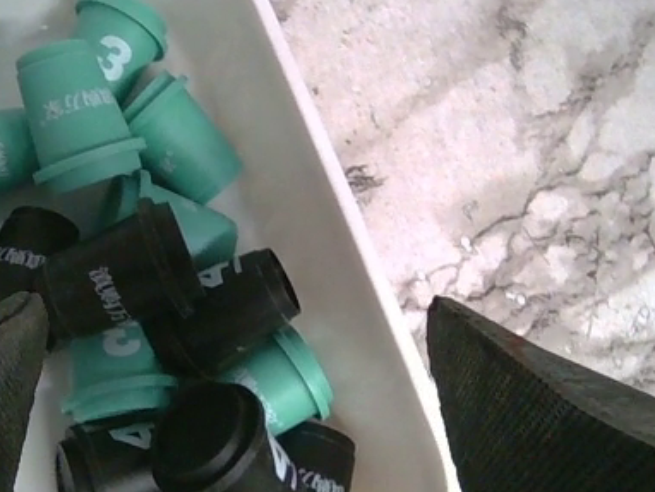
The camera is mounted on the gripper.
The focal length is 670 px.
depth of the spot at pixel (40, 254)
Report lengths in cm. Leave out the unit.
19.7
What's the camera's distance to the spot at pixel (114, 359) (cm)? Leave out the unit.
19.5
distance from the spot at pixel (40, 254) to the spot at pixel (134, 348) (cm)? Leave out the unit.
4.1
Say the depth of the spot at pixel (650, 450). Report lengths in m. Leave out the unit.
0.075
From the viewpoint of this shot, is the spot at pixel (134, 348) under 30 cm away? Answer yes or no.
yes
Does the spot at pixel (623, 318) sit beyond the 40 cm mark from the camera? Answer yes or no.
no
